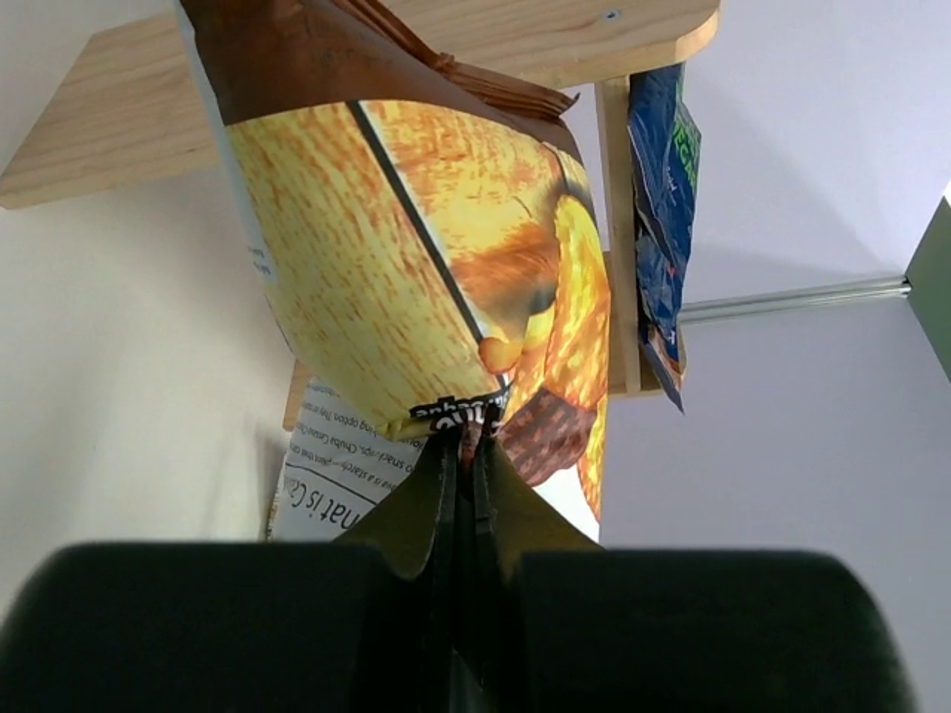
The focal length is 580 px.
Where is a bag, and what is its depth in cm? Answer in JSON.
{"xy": [410, 181], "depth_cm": 12.3}
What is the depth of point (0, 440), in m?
0.382
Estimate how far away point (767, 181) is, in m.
0.852
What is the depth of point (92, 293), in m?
0.465
